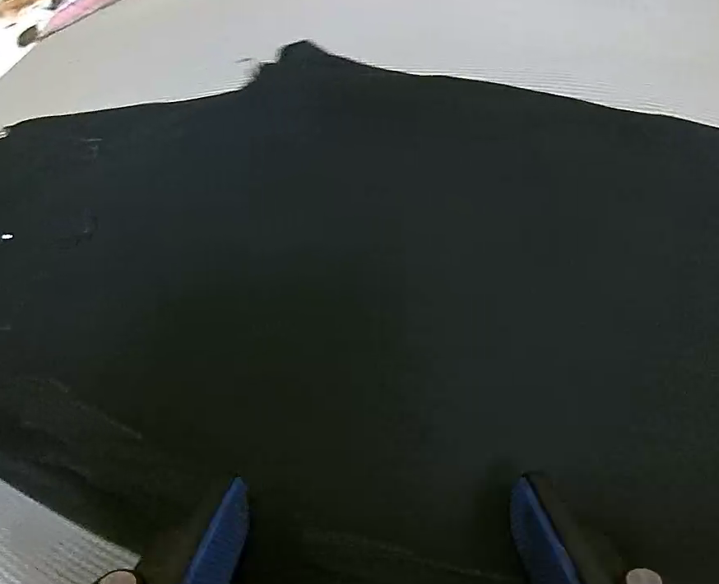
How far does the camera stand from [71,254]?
192 mm

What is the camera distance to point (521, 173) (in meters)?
0.17

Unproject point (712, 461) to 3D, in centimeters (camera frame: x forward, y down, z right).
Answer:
(10.3, 4.1, 9.2)

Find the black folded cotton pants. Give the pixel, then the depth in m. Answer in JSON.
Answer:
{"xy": [380, 305], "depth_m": 0.150}

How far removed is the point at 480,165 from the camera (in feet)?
0.58

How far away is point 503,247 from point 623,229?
0.04m

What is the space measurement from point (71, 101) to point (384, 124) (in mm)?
311

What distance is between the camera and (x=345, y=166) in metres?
0.19

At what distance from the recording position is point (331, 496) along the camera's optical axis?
12.0cm

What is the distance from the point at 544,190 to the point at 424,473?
0.341 feet

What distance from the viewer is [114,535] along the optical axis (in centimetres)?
12.4

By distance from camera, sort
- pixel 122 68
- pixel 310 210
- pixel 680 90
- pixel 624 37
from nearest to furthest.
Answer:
pixel 310 210 → pixel 680 90 → pixel 624 37 → pixel 122 68

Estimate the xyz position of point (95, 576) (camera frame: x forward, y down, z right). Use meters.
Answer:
(0.117, 0.080, -0.079)

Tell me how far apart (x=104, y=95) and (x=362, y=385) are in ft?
1.09

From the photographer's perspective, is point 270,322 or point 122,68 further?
point 122,68

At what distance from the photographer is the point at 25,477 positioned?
0.457 ft

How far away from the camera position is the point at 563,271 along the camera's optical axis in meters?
0.14

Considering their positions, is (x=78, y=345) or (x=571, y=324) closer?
(x=571, y=324)
